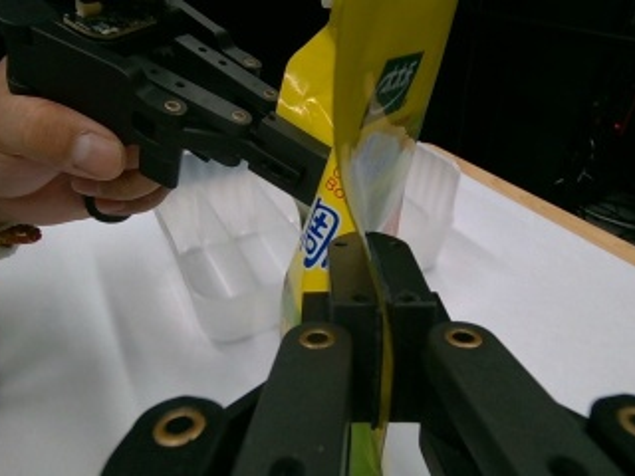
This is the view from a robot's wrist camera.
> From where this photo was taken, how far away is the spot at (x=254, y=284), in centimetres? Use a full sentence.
From the viewpoint of this photo, the spot at (x=254, y=284) is 36.0 centimetres away.
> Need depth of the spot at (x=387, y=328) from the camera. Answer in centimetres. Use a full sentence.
The spot at (x=387, y=328) is at a depth of 7.5 centimetres.
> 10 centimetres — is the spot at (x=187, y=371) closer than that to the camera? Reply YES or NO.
NO
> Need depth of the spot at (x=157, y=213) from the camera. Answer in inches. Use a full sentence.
Relative to the camera, the spot at (x=157, y=213) sits at a depth of 14.3 inches.
